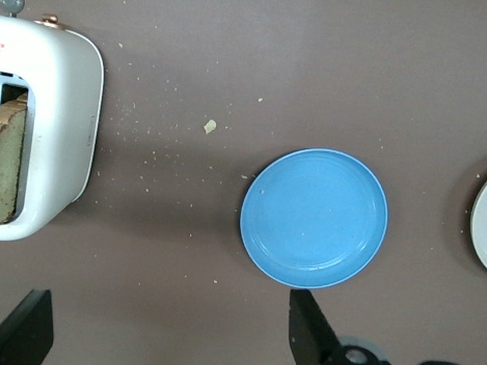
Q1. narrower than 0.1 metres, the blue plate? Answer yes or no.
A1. No.

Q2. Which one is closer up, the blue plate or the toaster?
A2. The toaster, by the look of it.

